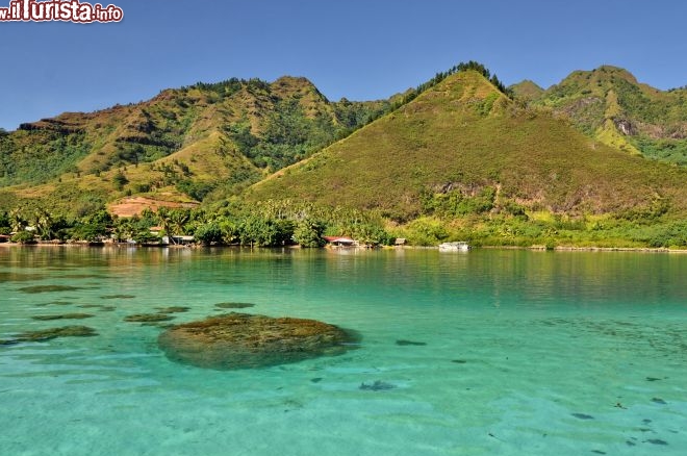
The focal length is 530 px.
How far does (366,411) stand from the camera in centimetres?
1407

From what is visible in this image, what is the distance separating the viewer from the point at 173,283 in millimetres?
48382

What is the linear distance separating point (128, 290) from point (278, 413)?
1253 inches

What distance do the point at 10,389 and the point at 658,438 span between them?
57.2 feet

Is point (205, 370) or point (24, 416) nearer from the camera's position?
point (24, 416)

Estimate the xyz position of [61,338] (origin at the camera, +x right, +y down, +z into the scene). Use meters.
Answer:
(-12.05, 4.75, 22.63)

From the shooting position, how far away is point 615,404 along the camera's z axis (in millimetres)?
14777

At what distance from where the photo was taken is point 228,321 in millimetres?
27141

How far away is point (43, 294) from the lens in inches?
1520

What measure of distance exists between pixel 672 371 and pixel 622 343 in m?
4.71

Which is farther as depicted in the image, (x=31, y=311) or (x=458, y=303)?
(x=458, y=303)

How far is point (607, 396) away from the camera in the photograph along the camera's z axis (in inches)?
613

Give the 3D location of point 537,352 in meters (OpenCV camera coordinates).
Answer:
(7.79, 4.99, 21.29)

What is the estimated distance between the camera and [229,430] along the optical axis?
12.7 meters

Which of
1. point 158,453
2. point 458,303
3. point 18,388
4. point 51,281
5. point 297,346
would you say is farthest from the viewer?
point 51,281

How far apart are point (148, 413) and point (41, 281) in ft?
135

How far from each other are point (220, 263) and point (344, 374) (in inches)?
2440

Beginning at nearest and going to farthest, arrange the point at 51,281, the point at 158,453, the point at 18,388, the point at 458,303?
the point at 158,453, the point at 18,388, the point at 458,303, the point at 51,281

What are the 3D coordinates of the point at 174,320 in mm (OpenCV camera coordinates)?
(-8947, 4875, 28003)

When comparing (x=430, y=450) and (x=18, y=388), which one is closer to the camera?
(x=430, y=450)

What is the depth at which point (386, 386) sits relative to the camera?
1635 centimetres

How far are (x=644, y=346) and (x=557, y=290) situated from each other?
901 inches

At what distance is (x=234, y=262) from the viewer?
261 ft
